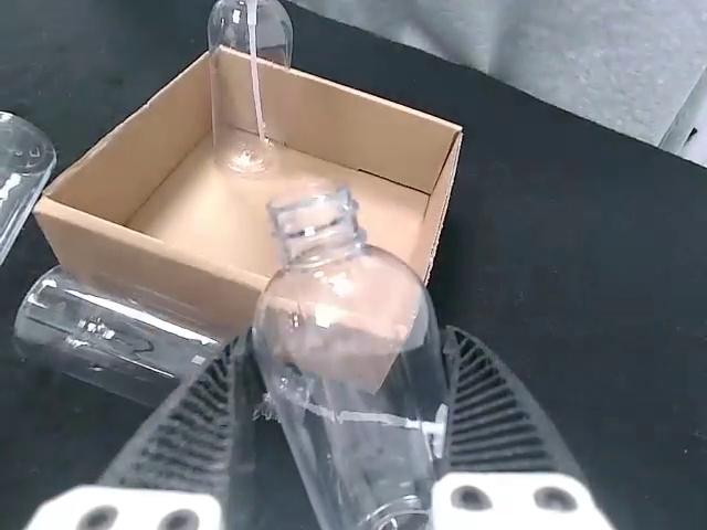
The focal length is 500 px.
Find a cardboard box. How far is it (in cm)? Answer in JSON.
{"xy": [144, 212], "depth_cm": 27.4}
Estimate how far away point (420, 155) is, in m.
0.309
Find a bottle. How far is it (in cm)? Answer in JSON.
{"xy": [347, 334], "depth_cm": 10.7}
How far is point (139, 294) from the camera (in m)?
0.218
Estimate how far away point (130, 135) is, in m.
0.249
